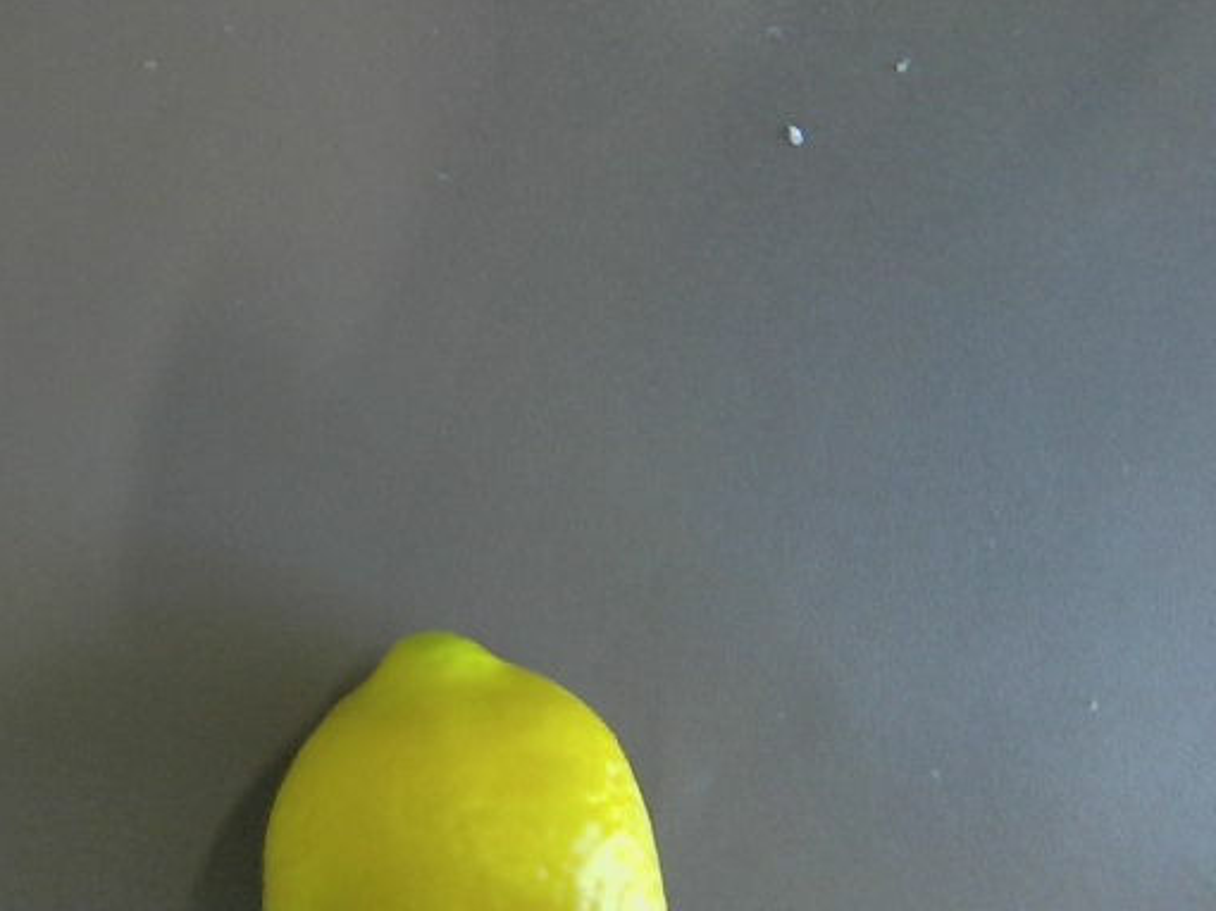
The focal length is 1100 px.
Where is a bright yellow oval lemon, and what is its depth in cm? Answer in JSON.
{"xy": [461, 785], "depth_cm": 15.2}
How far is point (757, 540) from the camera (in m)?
0.21
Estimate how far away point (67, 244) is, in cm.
20.1
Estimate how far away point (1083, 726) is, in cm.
20.8
